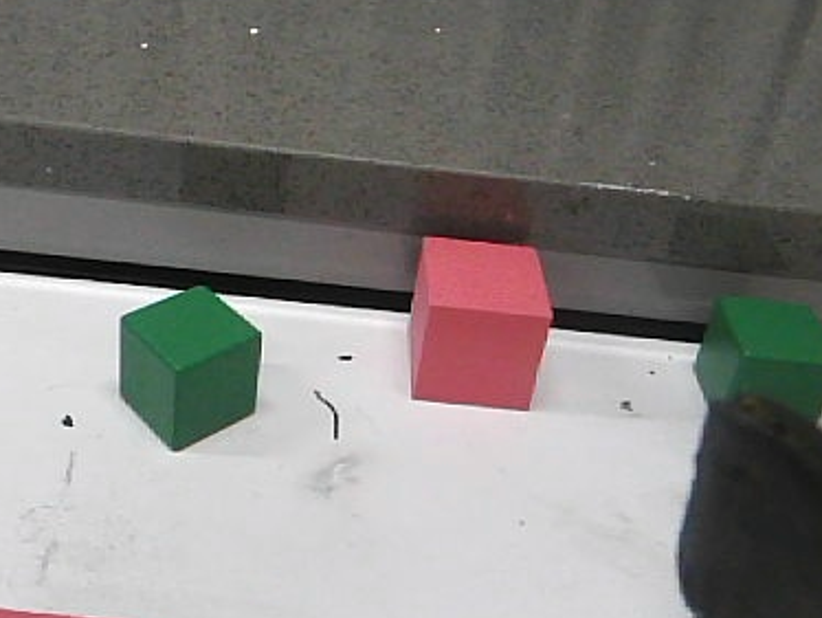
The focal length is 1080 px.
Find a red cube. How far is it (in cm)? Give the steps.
Location: (480, 319)
Edges: (472, 402), (489, 243)
Size in pixels = √((489 − 472)² + (402 − 243)²) = 160 px
Physical size ≈ 8.0 cm
Depth = focal length × physical size / size in pixels = 1080 × 8.0 / 160 = 54.0 cm
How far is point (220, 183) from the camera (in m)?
0.56
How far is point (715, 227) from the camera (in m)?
0.56
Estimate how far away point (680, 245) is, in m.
0.57
